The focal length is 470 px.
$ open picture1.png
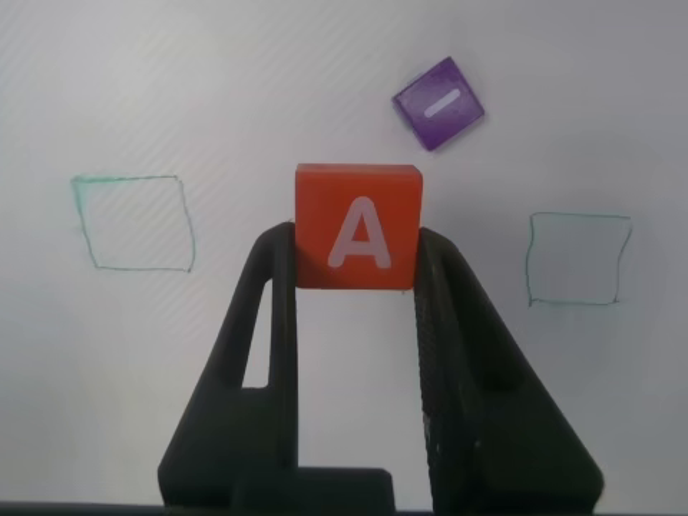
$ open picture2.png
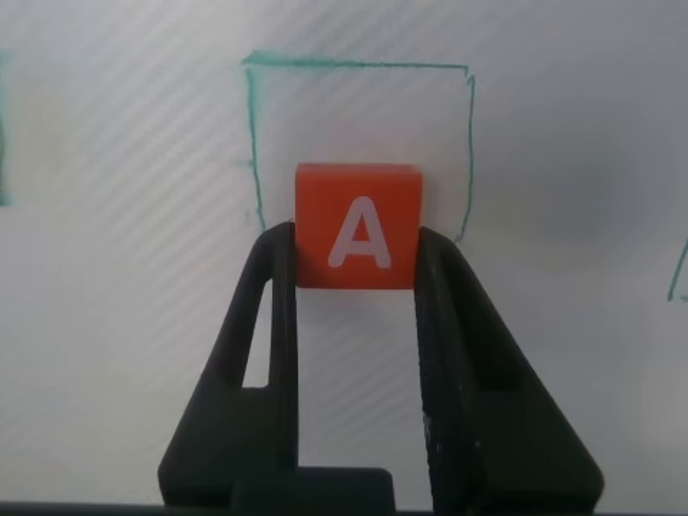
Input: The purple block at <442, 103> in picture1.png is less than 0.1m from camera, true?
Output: No
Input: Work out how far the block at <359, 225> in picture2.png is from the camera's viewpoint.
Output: 0.112m
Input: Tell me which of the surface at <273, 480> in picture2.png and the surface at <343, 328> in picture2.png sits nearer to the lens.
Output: The surface at <273, 480> in picture2.png
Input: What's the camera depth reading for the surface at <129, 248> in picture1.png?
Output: 0.241m
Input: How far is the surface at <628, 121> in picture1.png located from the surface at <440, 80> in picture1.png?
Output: 0.095m
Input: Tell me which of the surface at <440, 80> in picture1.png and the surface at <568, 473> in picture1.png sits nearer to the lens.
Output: The surface at <568, 473> in picture1.png
